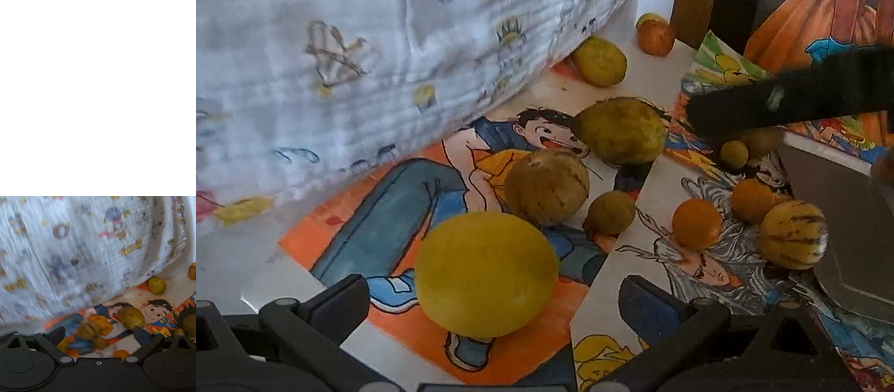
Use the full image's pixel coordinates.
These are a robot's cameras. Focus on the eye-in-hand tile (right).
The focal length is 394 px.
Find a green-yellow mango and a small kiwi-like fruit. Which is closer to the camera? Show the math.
Green-yellow mango: pixel (621, 131), depth ≈ 27.6 cm
Small kiwi-like fruit: pixel (610, 213), depth ≈ 22.6 cm
Compare the depths: 22.6 < 27.6
Closer to the camera: small kiwi-like fruit
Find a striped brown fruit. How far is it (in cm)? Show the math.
Position in the image: (547, 187)
Edge pixels: (510, 166), (582, 205)
Size in the image = √((582 − 510)² + (205 − 166)²) = 82 px
Actual size ≈ 4.7 cm
Depth = focal length × actual size ÷ size in the image = 394 × 4.7 ÷ 82 = 22.6 cm
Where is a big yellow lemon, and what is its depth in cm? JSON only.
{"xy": [486, 274], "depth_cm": 14.8}
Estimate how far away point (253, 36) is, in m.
0.117
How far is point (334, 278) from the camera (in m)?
0.180
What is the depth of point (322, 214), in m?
0.208
